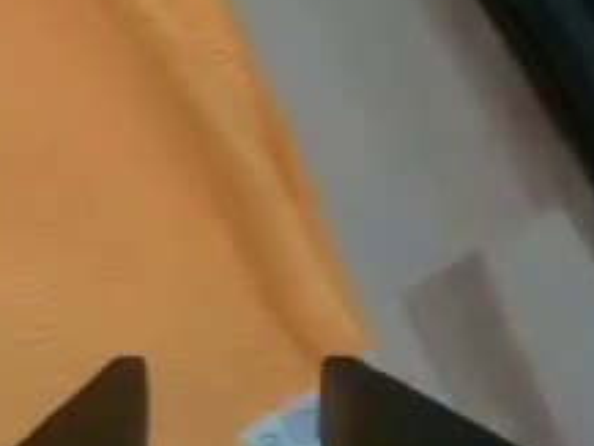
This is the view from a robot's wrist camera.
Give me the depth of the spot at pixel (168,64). 171 millimeters from the camera.
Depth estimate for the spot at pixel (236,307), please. The spot at pixel (236,307) sits about 172 millimeters away.
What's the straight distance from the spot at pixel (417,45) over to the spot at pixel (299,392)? 75 millimeters or so.
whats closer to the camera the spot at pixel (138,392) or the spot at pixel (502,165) The spot at pixel (138,392), it seems.
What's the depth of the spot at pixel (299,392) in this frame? Depth: 173 millimeters.
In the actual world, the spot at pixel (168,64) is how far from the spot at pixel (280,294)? It comes to 49 millimeters.
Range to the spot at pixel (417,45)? Depth: 191 millimeters.
